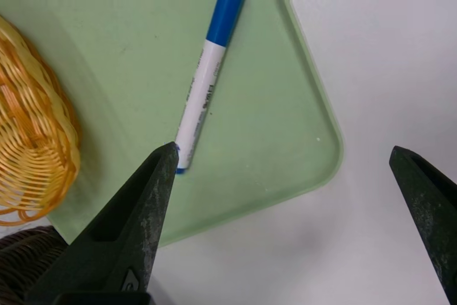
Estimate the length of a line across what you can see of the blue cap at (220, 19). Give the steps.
Real size: about 1.5 cm
Edges: (212, 16), (234, 24)
Size in the image = sqrt((234 - 212)^2 + (24 - 16)^2) = 23 px
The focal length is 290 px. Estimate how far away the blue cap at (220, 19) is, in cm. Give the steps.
Distance from the camera = focal length * real size / size in the image = 290 * 1.5 / 23 = 18.9 cm
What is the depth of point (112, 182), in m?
0.254
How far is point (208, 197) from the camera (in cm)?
25.3
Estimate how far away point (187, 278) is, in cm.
29.1
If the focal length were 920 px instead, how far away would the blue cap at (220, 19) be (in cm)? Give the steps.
Distance from the camera = focal length * real size / size in the image = 920 * 1.5 / 23 = 60.0 cm
